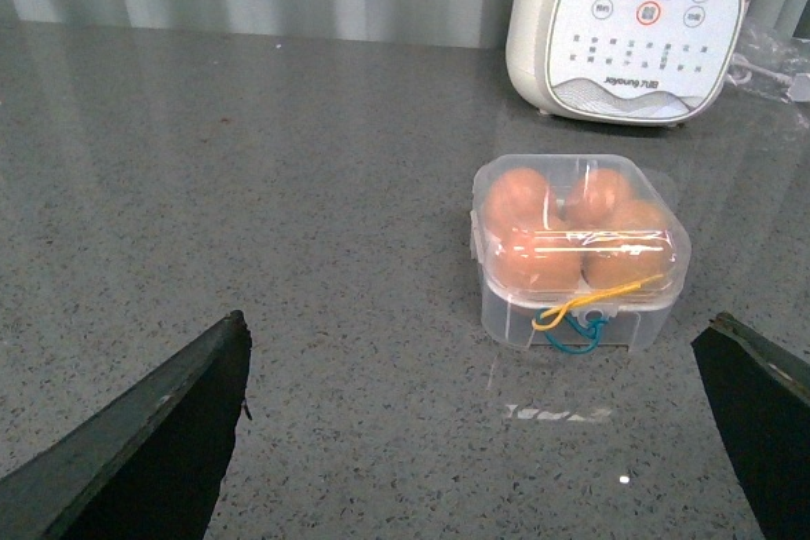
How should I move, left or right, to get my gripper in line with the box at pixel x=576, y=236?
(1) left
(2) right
2
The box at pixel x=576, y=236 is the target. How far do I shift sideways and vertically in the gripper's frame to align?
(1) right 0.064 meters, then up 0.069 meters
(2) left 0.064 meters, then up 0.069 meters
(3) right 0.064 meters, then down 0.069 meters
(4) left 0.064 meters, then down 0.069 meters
3
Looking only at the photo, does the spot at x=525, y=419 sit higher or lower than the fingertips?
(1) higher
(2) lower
2
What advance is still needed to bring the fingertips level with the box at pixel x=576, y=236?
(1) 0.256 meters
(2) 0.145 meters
2
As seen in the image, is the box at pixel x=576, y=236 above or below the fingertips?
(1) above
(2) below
1
